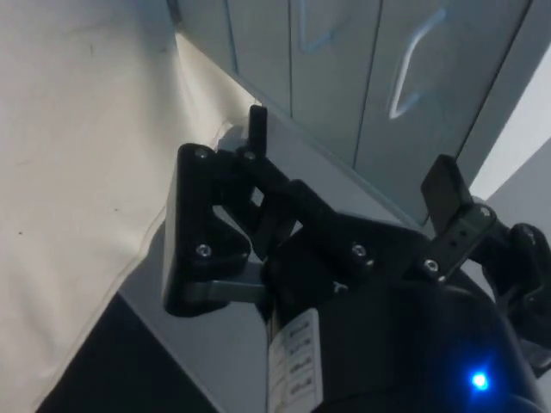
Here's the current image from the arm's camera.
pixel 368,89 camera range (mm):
362
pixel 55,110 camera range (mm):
510
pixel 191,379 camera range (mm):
1509
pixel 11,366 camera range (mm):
746
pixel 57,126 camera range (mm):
524
